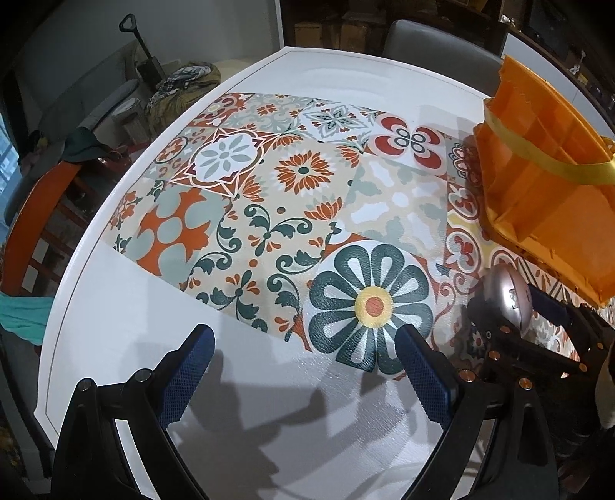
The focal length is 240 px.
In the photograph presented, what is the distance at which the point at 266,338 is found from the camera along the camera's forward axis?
0.498 feet

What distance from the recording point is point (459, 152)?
223mm

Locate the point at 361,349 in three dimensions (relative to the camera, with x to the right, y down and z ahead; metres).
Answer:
(0.037, 0.058, 0.145)

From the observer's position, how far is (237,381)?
14.0 centimetres

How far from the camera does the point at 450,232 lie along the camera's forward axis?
0.580ft

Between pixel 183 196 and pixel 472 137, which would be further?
pixel 472 137

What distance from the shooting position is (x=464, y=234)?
17.6 centimetres

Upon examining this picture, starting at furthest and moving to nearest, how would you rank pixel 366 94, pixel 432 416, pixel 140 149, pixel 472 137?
pixel 140 149 > pixel 366 94 > pixel 472 137 > pixel 432 416

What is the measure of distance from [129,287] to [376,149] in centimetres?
27.9

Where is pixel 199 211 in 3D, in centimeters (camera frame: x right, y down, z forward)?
(-9.6, -4.6, 19.8)

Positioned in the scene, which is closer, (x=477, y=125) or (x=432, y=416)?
(x=432, y=416)

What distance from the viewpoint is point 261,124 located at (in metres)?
0.250

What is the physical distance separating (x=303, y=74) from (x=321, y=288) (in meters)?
0.382

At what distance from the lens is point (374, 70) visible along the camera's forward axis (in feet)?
1.084

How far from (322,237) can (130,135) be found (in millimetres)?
1630

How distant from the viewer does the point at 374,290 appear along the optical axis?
0.528ft

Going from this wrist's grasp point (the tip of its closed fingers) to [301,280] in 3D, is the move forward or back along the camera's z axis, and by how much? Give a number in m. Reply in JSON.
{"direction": "forward", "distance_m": 0.037}

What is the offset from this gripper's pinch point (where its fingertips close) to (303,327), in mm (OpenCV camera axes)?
(0, 9, 23)

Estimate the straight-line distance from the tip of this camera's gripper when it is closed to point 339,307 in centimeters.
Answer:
3.6

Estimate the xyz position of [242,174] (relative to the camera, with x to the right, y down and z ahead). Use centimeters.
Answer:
(-6.1, -8.5, 21.4)

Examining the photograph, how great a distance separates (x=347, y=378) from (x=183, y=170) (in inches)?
10.03

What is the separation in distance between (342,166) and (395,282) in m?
0.120

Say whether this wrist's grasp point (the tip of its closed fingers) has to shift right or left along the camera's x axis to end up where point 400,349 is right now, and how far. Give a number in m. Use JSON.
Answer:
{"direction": "right", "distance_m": 0.049}

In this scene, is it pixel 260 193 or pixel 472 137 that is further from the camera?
pixel 472 137

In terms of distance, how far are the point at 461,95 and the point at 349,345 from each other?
0.508 metres

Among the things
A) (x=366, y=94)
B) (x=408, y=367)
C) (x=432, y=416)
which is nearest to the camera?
(x=432, y=416)

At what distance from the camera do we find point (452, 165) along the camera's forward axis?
212mm
